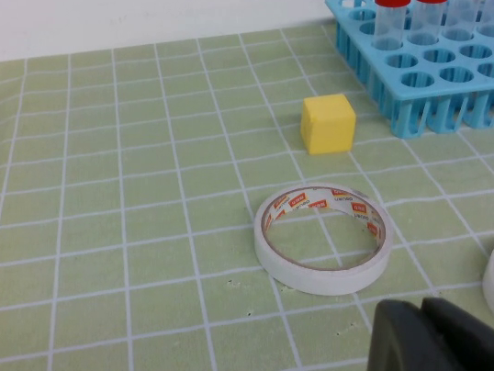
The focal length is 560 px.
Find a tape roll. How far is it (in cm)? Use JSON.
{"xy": [298, 275], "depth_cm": 36.5}
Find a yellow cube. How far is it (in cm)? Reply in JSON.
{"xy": [327, 128], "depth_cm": 46.7}
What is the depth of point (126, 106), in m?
0.575
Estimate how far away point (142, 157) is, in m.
0.503
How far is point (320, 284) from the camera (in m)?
0.362
